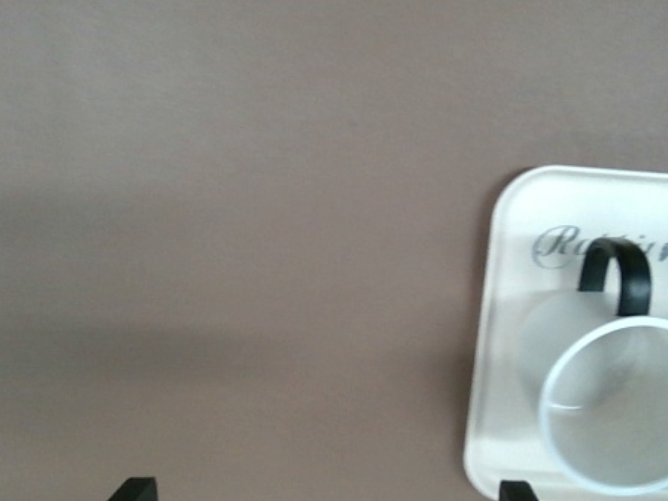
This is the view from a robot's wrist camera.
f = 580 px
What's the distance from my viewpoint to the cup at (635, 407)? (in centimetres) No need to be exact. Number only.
33

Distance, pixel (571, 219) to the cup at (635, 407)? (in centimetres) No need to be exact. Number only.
12

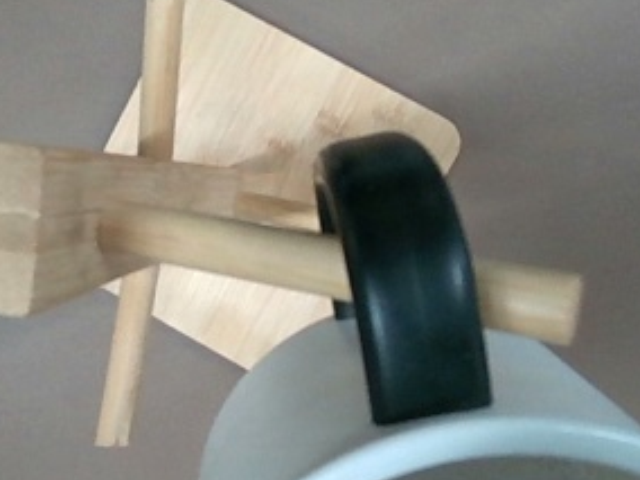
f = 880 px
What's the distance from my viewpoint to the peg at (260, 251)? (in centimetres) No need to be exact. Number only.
14

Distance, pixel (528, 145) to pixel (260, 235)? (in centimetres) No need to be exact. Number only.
33

